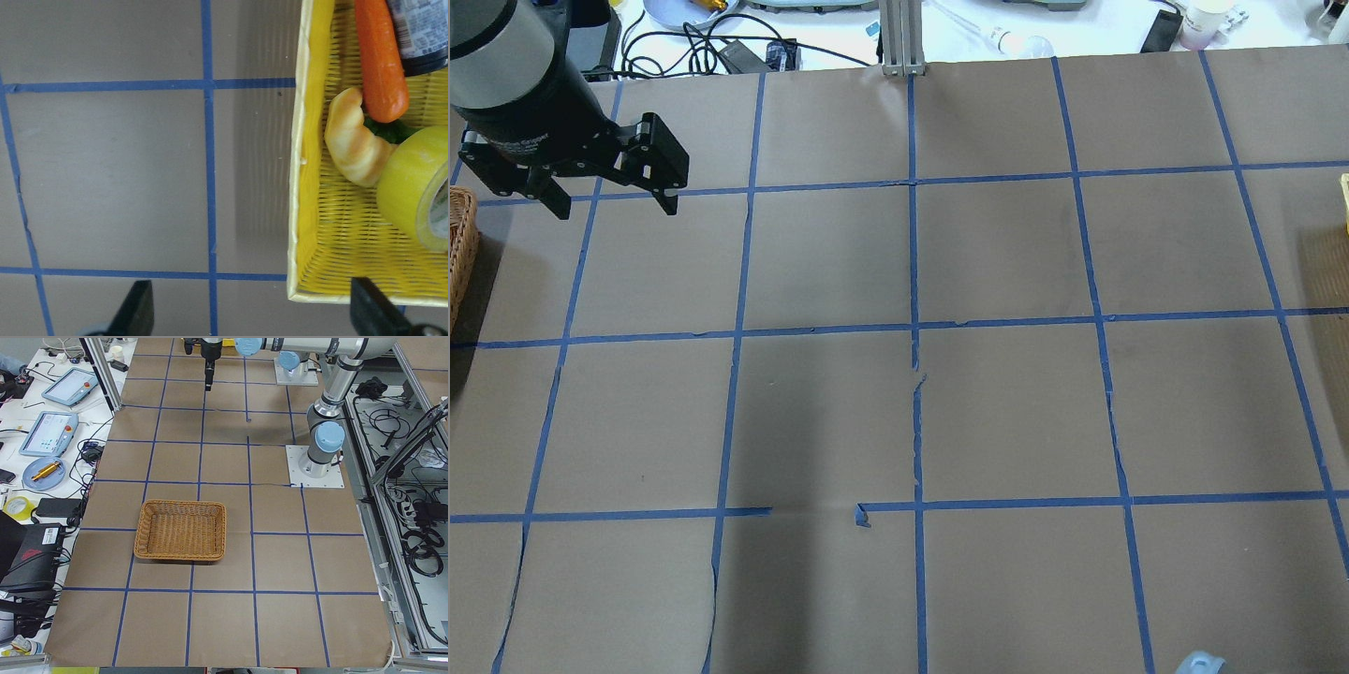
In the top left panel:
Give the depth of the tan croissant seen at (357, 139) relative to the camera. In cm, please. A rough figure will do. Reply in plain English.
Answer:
From where the picture was taken, the tan croissant seen at (357, 139) is about 32 centimeters away.
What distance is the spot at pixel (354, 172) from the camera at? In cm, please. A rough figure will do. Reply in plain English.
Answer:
Along the camera's viewing axis, the spot at pixel (354, 172) is 32 centimeters out.
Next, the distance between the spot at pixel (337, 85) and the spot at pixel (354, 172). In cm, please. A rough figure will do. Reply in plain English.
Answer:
The direct distance between the spot at pixel (337, 85) and the spot at pixel (354, 172) works out to 9 centimeters.
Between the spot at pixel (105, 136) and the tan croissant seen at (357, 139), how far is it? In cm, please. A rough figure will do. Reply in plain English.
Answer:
The distance from the tan croissant seen at (357, 139) to the spot at pixel (105, 136) is 27 centimeters.
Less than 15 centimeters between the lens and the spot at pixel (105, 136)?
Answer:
no
